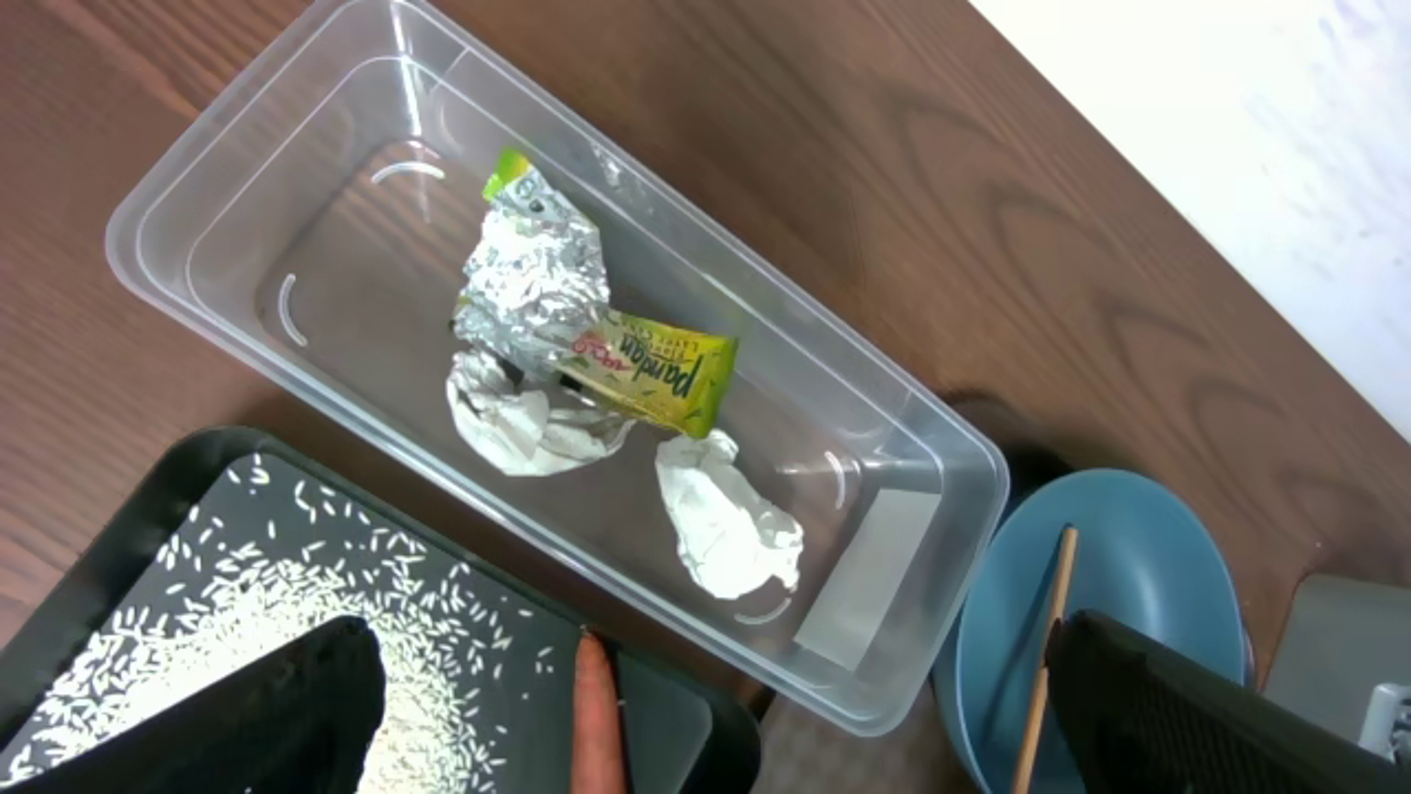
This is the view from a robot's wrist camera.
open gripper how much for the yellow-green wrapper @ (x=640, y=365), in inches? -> That'd be about 2.7in.
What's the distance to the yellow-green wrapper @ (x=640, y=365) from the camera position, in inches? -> That's 12.6in.
